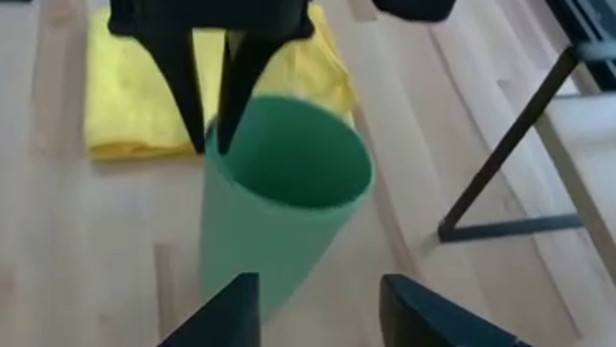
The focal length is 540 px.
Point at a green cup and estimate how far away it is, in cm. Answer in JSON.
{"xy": [291, 180], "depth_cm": 31.6}
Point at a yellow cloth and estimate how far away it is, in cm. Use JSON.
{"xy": [132, 125], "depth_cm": 40.9}
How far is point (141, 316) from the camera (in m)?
0.346
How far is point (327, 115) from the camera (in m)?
0.284
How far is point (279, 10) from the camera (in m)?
0.159
